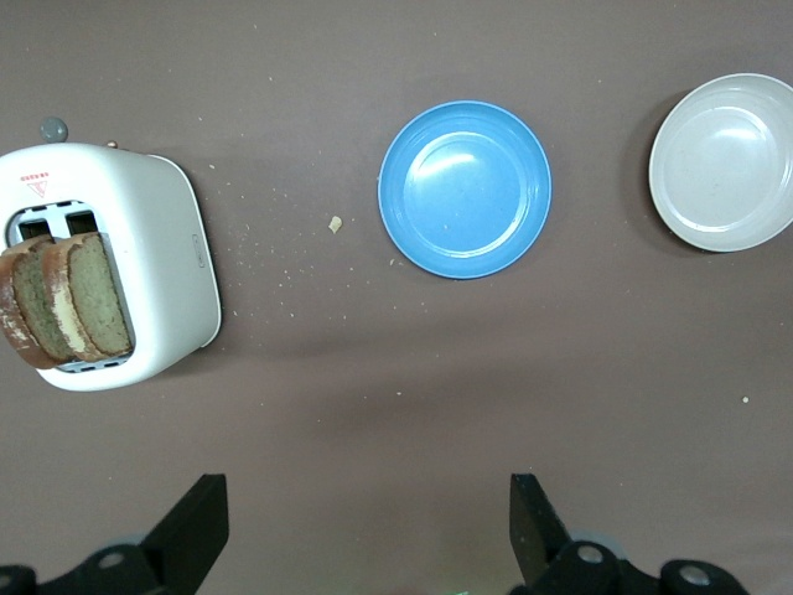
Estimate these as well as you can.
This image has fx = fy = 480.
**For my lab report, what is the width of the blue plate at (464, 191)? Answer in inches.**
7.8 in

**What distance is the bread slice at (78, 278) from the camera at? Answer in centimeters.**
38.0 cm

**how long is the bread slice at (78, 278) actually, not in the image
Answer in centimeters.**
9.9 cm

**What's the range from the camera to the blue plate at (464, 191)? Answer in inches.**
22.2 in

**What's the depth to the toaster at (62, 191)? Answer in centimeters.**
40.8 cm

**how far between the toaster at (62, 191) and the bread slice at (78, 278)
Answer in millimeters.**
87 mm

